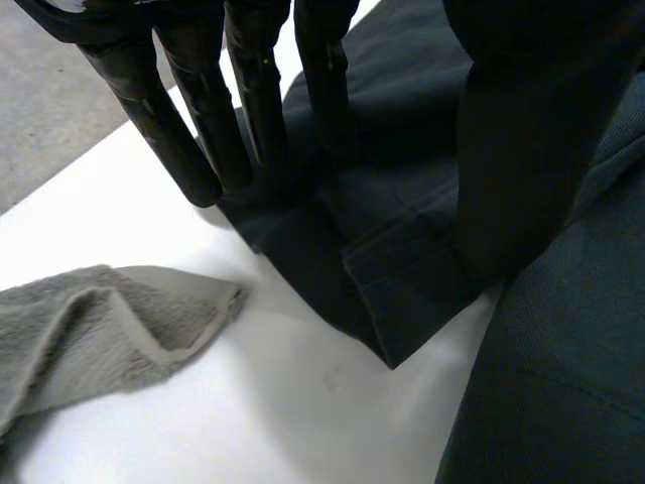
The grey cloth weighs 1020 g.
the towel at (92, 334) further from lens than the point at (53, 54) No.
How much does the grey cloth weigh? The grey cloth weighs 1020 g.
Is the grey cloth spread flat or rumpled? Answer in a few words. Rumpled, with raised folds
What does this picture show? A black robotic hand is above dark blue fabric on a white surface, with a fuzzy grey cloth lying nearby.
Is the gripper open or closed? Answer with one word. Open
